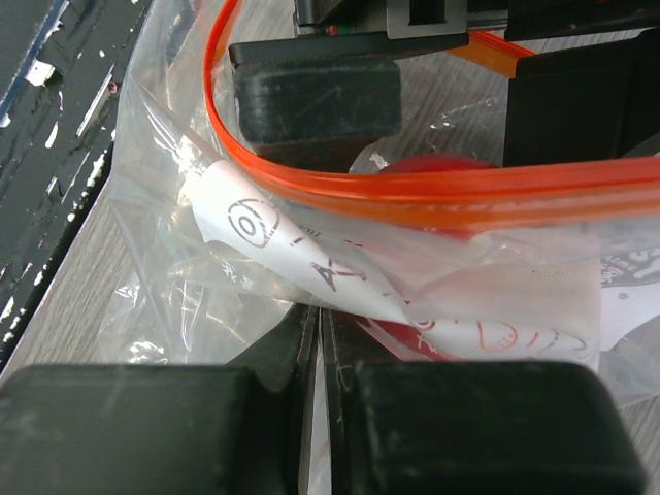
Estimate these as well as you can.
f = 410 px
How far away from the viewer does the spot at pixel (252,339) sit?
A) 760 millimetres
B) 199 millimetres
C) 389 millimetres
B)
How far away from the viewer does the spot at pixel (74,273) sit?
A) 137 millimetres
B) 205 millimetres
B)
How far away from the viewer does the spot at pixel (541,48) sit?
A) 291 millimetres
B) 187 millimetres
B)
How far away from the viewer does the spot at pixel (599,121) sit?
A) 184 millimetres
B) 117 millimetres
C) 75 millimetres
B)
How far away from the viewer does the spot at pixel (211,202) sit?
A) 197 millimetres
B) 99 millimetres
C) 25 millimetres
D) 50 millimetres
B)
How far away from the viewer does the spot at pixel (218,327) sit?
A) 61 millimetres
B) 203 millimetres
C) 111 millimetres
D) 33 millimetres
B)
